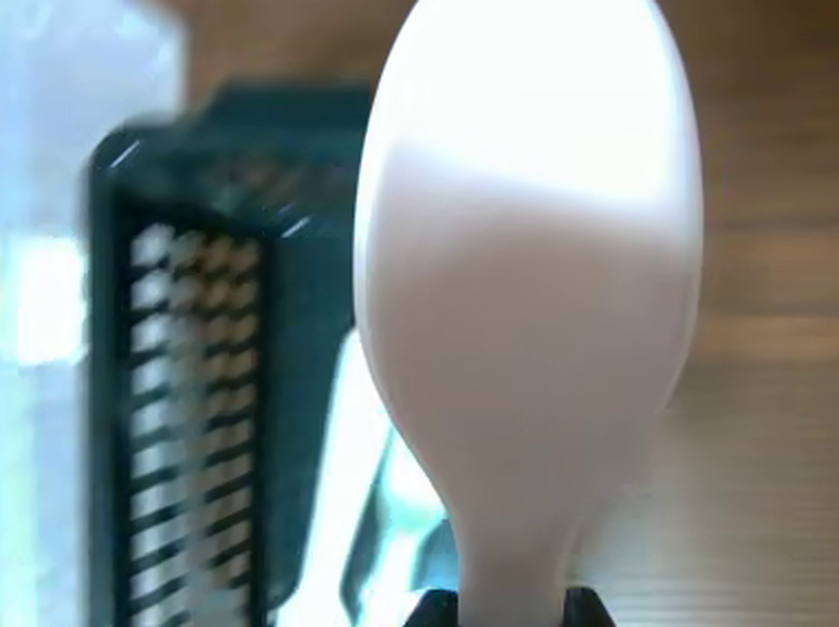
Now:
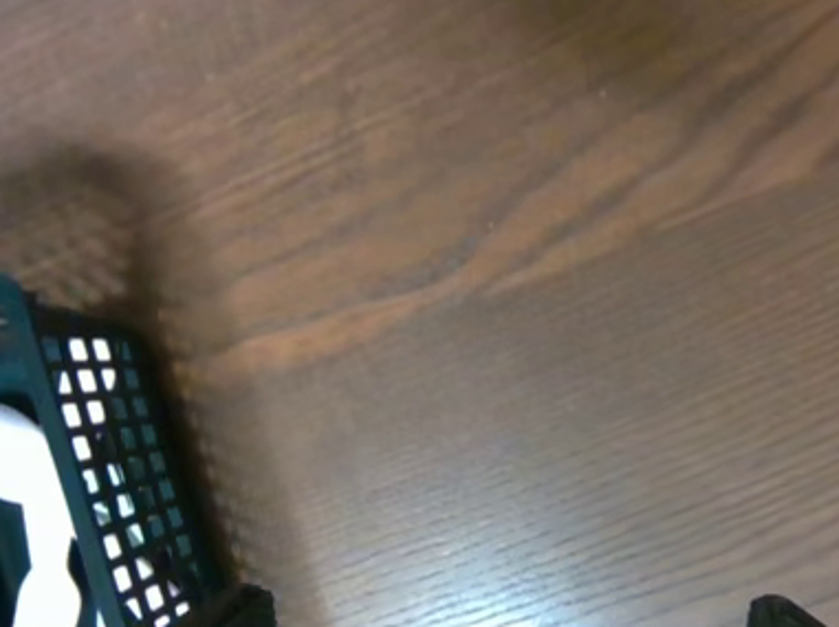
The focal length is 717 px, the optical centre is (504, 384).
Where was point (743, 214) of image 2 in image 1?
out of view
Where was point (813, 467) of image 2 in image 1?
out of view
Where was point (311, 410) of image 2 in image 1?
[714, 417]
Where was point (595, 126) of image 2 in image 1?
out of view
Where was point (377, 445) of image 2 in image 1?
[779, 486]
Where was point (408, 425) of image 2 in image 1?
[827, 478]
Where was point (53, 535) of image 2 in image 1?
[359, 454]
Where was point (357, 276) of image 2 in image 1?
out of view
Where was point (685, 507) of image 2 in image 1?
out of view
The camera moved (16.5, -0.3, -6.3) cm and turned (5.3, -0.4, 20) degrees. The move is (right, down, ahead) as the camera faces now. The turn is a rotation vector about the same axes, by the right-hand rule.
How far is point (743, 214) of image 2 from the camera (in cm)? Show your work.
In image 1: out of view, so can't triangulate
Depth by eye ≈ 28.6 cm
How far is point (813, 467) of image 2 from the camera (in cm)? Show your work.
In image 1: out of view, so can't triangulate
Depth by eye ≈ 28.9 cm
